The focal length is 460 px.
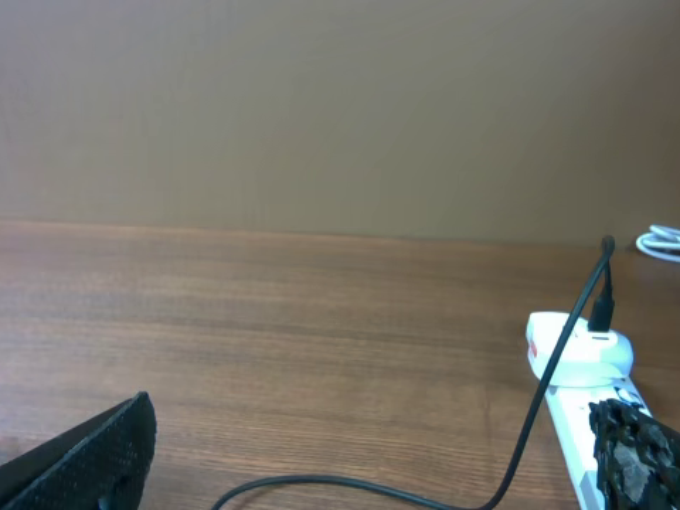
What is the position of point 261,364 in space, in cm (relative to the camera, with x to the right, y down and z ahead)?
(-6.6, 9.4, 40.1)

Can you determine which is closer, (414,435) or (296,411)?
(414,435)

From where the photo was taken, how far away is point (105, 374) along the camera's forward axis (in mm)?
396

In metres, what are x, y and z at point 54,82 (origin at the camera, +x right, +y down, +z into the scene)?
(-0.365, -0.222, 0.617)

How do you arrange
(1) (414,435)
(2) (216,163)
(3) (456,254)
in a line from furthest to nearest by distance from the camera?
1. (2) (216,163)
2. (3) (456,254)
3. (1) (414,435)

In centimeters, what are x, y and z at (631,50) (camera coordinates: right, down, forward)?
(33.4, -23.5, 49.7)

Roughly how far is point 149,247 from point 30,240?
16.7cm

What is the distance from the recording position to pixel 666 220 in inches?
22.67

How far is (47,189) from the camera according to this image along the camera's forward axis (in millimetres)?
688

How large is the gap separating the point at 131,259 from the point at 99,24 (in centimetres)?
28.7

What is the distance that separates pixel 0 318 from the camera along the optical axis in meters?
0.476

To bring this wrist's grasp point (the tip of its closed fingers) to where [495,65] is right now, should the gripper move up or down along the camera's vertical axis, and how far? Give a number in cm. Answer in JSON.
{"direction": "up", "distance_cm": 25.8}

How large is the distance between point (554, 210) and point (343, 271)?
0.296 metres

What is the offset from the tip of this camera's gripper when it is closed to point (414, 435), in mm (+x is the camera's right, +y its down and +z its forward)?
(46, 95, 231)

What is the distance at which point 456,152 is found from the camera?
57.9cm

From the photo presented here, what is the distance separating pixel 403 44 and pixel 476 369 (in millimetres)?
377

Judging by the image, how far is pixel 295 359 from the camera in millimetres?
408

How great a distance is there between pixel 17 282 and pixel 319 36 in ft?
1.456

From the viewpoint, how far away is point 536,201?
59.2 cm

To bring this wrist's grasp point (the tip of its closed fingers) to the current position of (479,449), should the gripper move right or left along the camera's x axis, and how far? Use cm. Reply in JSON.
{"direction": "right", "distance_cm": 9.0}

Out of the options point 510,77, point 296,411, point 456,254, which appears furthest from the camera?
point 456,254

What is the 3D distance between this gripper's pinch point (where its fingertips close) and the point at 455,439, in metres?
0.256

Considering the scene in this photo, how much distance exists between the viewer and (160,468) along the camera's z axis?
0.309 meters

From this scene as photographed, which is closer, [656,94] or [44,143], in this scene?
[656,94]

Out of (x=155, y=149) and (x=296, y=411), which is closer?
(x=296, y=411)

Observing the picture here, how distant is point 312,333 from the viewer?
0.440 meters

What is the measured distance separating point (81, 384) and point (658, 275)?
0.620 metres
